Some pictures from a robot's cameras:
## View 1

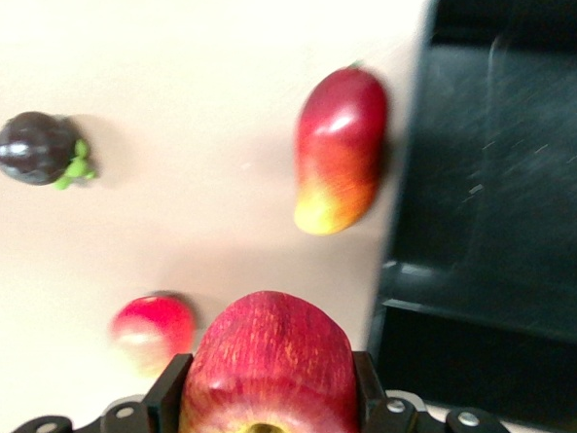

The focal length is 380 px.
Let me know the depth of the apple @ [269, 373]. 11.7 centimeters
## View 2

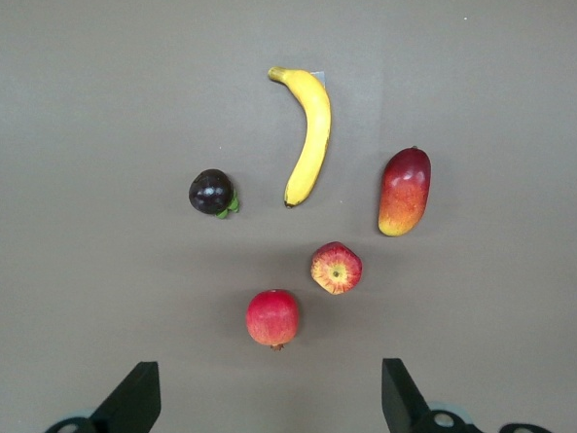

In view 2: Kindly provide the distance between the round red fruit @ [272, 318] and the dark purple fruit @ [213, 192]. 18.9 centimeters
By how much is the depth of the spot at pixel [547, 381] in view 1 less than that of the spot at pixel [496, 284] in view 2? 28.8 centimeters
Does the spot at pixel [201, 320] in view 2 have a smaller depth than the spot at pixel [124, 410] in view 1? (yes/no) No
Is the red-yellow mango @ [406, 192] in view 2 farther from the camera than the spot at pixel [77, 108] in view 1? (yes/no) Yes
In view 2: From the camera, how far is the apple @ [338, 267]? 50.1 centimeters
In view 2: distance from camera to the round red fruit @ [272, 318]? 51.2 centimeters
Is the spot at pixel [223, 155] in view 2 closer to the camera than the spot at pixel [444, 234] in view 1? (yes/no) No
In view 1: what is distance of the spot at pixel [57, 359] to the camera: 47.6 centimeters
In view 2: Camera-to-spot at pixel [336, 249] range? 51.0 centimeters
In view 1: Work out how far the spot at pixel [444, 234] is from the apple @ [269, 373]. 22.6 centimeters
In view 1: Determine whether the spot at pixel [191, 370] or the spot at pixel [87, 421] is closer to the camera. The spot at pixel [191, 370]
